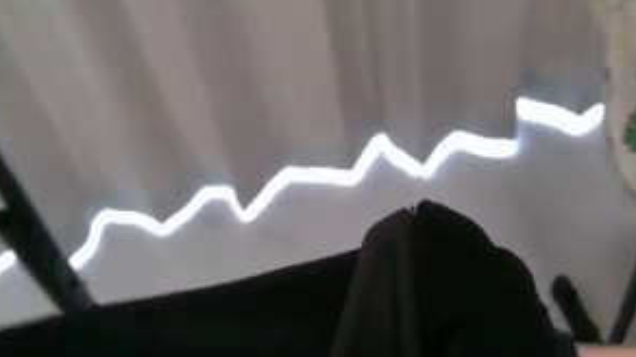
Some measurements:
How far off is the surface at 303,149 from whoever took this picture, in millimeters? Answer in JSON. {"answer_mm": 1676}
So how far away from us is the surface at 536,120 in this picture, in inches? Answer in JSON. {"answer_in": 64.6}
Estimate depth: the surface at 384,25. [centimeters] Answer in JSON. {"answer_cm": 146.9}
